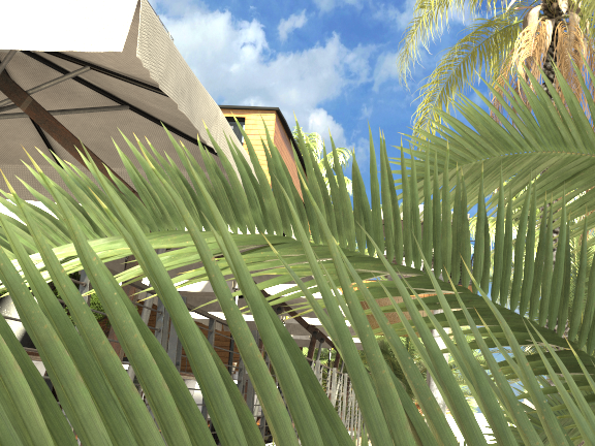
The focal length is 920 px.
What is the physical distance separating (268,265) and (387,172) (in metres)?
0.36

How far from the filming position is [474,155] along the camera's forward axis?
9.28 ft

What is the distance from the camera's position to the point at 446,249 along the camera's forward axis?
158 cm

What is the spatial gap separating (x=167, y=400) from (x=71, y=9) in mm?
2608

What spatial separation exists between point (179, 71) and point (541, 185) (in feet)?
5.12

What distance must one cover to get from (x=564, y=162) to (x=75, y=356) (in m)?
2.05

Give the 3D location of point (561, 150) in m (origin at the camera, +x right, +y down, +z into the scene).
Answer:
(0.73, -0.20, 2.52)

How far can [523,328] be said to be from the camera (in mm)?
1381

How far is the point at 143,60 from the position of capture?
3.06 metres

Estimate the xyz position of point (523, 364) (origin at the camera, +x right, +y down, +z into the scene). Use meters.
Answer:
(0.20, 0.12, 0.78)

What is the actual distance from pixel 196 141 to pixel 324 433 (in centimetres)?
448

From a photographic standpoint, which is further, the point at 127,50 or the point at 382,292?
the point at 127,50

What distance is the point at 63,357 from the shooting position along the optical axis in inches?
24.1

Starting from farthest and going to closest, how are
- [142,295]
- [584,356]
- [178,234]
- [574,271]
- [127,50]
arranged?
[574,271] > [142,295] > [127,50] > [178,234] > [584,356]

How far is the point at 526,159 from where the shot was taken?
8.51ft

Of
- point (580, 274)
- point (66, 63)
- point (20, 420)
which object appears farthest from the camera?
point (66, 63)

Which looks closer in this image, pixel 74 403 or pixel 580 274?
pixel 74 403

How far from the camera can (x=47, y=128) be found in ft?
13.9

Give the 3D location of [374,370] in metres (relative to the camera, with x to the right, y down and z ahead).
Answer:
(0.06, 0.11, 0.68)

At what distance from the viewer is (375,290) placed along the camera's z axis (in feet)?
4.71

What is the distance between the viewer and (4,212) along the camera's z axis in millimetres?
6529

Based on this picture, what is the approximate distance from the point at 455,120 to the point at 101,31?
1.16 meters

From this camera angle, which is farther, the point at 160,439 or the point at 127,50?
the point at 127,50
